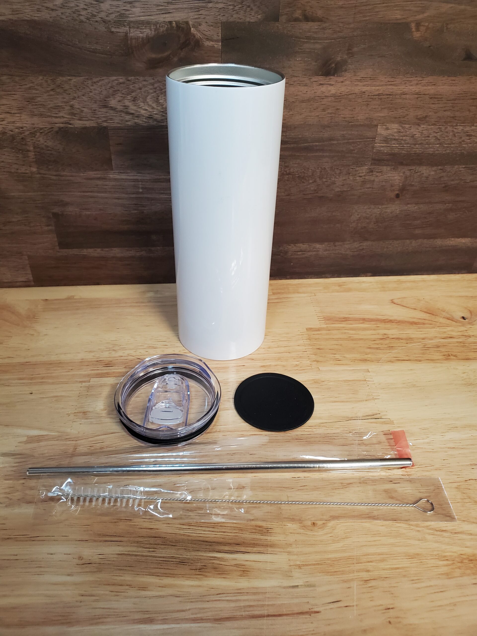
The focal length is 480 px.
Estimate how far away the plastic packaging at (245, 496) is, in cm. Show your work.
Edge pixels: (36, 496), (448, 499)
Physical size ≈ 24.8 cm
Size in the image = √((448 − 36)² + (499 − 496)²) = 412 px
Depth = focal length × physical size / size in the image = 480 × 24.8 / 412 = 28.9 cm
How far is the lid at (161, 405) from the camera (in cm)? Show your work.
Edge pixels: (113, 399), (220, 399)
Physical size ≈ 7.5 cm
Size in the image = 220 − 113 = 107 px
Depth = focal length × physical size / size in the image = 480 × 7.5 / 107 = 33.6 cm
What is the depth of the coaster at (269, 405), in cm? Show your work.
Edge pixels: (234, 401), (314, 402)
Physical size ≈ 5.9 cm
Size in the image = √((314 − 234)² + (402 − 401)²) = 80 px
Depth = focal length × physical size / size in the image = 480 × 5.9 / 80 = 35.4 cm
